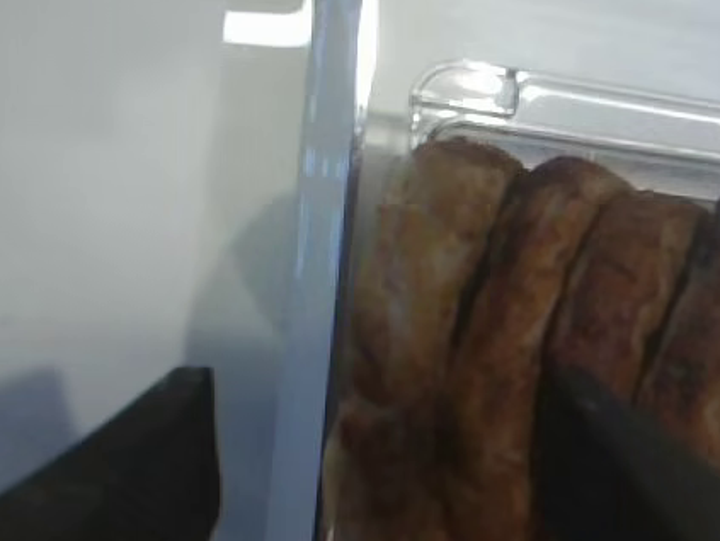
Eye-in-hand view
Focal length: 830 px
Looking at this photo, what's the depth of the patties at <586, 337>? (Unit: inches)
=> Looks like 5.9 inches.
the spot at <501, 46> further from lens than the spot at <625, 361>
=> Yes.
Depth comparison between the spot at <688, 298> and the spot at <421, 99>: which is farther?
=> I'd go with the spot at <421, 99>.
Order the spot at <480, 501> and the spot at <85, 177> by distance to the camera: which is closest?
=> The spot at <480, 501>.
Is the spot at <407, 174> in excess of 3 inches from the lens?
=> Yes.
How far would I have to move to get from the spot at <688, 298> to the patties at <586, 337> in a straight line? (Unit: inches)
=> Looks like 1.1 inches.
